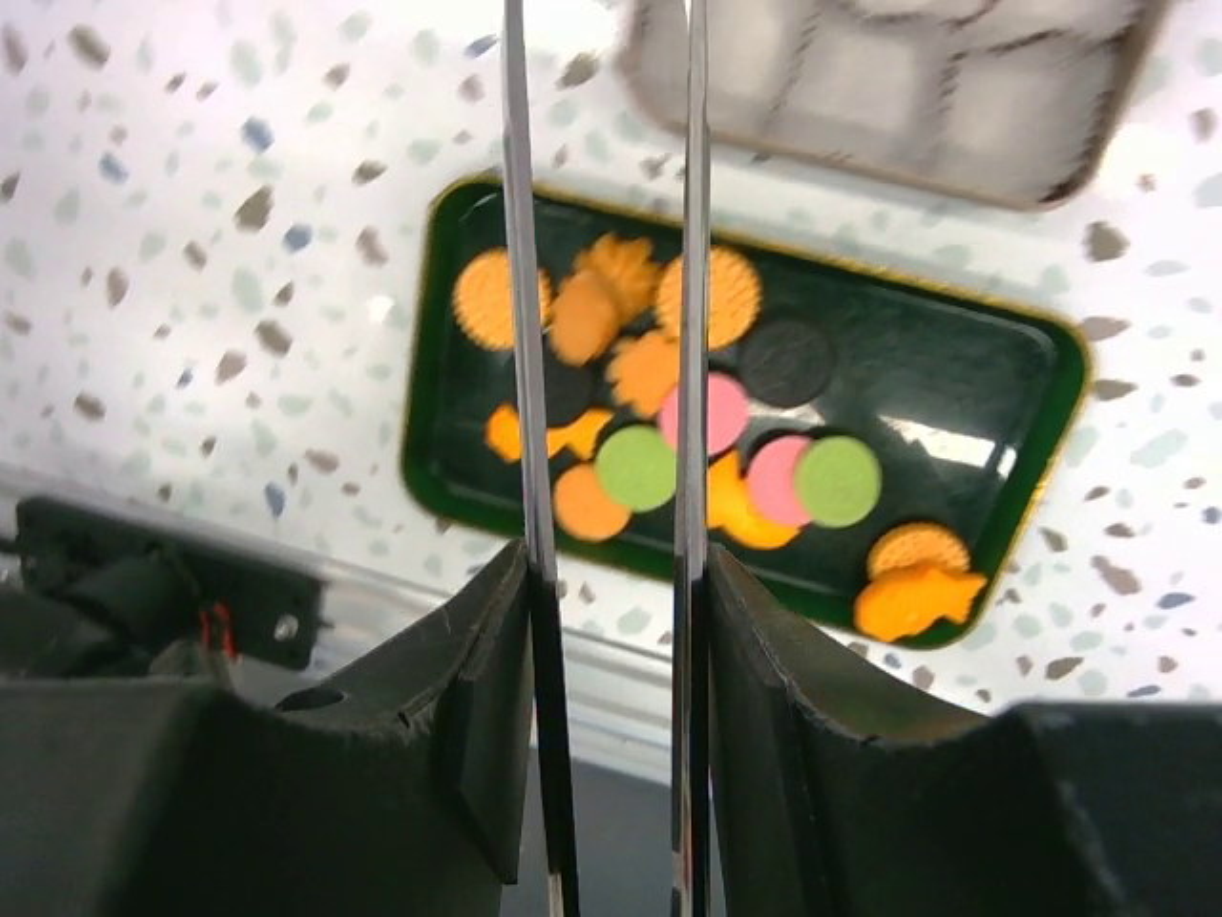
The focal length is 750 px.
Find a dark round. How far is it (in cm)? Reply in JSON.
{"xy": [787, 358], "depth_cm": 35.4}
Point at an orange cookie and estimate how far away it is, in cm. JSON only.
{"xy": [736, 291], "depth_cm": 34.9}
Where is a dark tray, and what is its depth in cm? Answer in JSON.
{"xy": [982, 381], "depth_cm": 36.0}
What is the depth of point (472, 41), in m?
0.341
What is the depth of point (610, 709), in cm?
46.3
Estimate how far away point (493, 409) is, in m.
0.403
